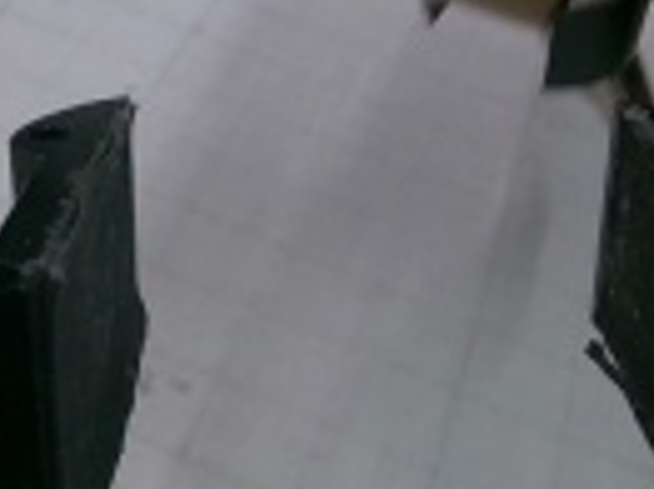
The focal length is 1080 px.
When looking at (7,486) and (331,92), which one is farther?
(331,92)

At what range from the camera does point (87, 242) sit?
0.085 meters

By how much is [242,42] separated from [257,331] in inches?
3.69

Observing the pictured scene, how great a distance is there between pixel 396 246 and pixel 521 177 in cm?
4.6

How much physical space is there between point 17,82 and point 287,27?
0.079 meters

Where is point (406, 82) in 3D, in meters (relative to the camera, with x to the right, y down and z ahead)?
(0.022, -0.045, 0.299)

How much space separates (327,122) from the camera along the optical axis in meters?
0.281

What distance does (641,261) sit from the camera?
3.83 inches

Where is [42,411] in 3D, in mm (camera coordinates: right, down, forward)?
(-20, 12, 77)

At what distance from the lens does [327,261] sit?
0.253 metres

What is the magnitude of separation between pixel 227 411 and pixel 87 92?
93mm

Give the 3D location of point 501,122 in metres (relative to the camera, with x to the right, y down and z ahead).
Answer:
(0.047, -0.034, 0.298)

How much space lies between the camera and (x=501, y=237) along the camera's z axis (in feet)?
0.889

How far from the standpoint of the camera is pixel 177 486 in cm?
21.1

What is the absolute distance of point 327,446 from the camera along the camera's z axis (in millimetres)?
223

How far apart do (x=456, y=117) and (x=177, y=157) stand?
8.0 cm

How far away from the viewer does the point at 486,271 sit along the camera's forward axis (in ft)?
0.862

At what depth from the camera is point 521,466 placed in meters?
0.232
